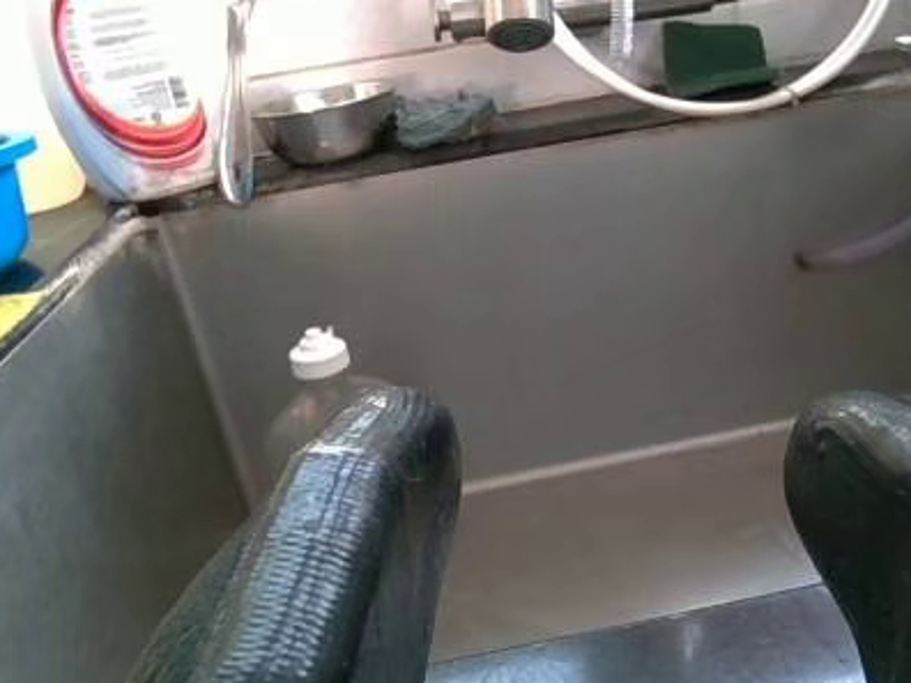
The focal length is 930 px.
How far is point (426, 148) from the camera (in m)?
0.52
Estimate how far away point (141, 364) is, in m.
0.46
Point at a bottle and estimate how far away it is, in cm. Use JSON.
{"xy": [106, 17], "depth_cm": 46.7}
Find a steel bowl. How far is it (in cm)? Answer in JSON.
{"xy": [316, 125], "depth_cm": 50.6}
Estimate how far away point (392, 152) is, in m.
0.52
